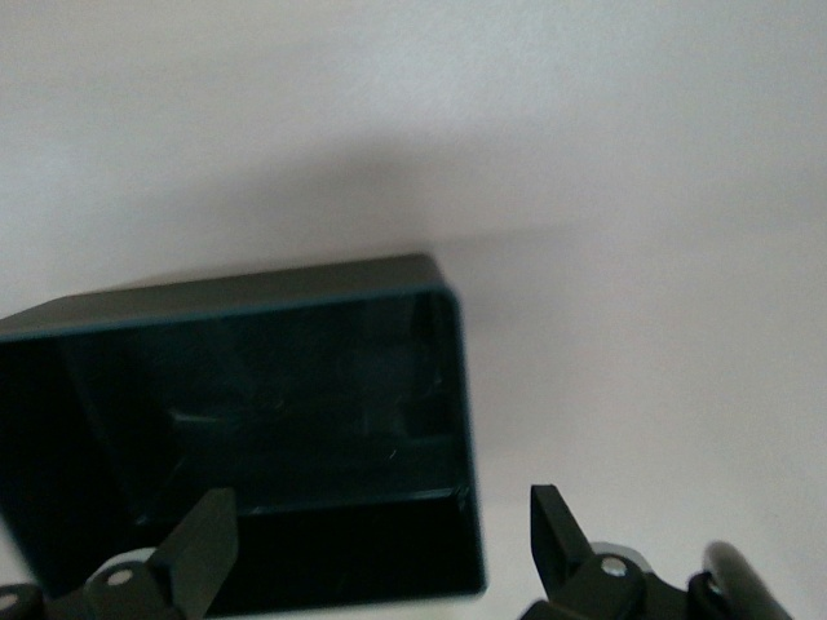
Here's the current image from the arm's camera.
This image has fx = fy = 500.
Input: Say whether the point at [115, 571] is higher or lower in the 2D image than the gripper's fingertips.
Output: The point at [115, 571] is lower in the 2D image.
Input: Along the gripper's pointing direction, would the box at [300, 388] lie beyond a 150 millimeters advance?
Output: yes
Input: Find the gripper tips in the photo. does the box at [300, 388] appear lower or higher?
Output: In the photo, the box at [300, 388] appears higher than the gripper tips.
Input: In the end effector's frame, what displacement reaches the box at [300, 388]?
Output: It's 7.8 centimeters to the left, 2.7 centimeters down and 22.8 centimeters forward.
